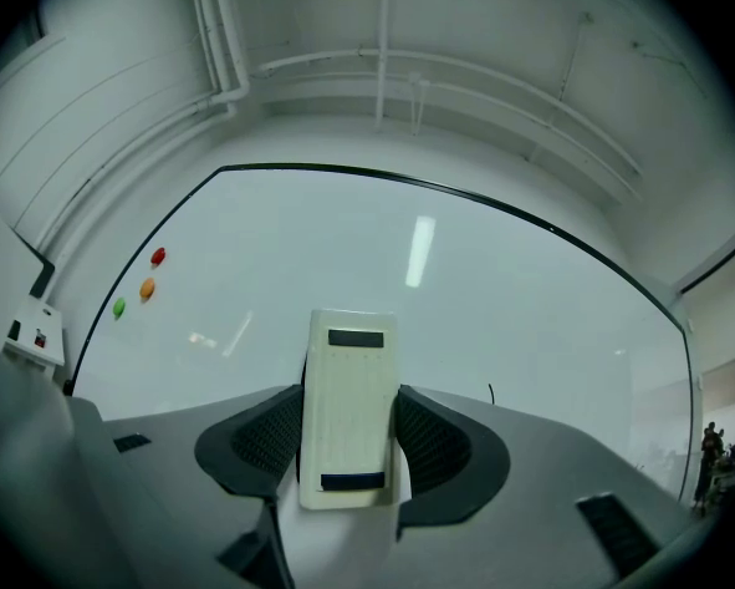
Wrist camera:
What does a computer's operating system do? It manages the computer's hardware and lets other programs run on it.
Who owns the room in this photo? Can't tell from the photo
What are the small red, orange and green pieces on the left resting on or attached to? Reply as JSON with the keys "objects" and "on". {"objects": "small red, orange and green pieces", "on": "whiteboard"}
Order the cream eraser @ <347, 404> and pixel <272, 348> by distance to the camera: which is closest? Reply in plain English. Going with the cream eraser @ <347, 404>.
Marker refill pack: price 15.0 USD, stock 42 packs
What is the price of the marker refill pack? 15.0 USD
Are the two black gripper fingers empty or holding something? Holding something
